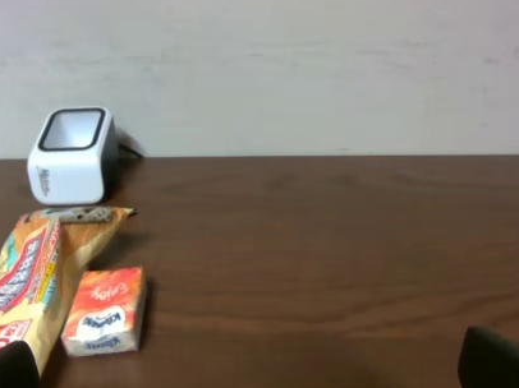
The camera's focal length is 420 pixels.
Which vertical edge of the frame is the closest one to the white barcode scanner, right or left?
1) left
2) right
1
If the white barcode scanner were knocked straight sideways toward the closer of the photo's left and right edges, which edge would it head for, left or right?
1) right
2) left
2
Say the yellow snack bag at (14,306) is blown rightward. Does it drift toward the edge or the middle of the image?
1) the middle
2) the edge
1
